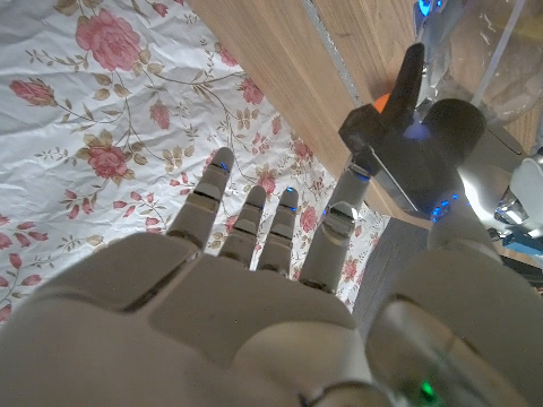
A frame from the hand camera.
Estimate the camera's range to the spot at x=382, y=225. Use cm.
It's 100.7 cm away.
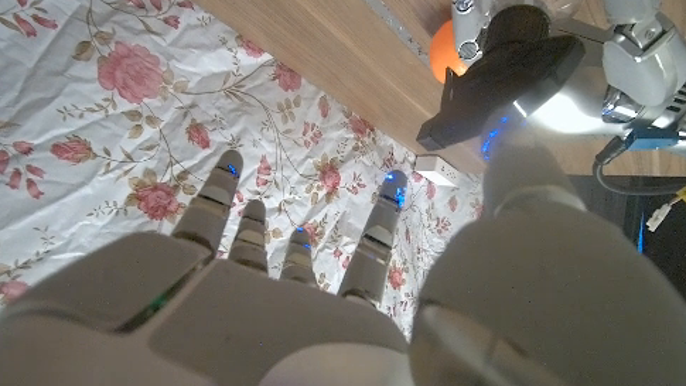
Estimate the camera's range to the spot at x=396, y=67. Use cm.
It's 54.5 cm away.
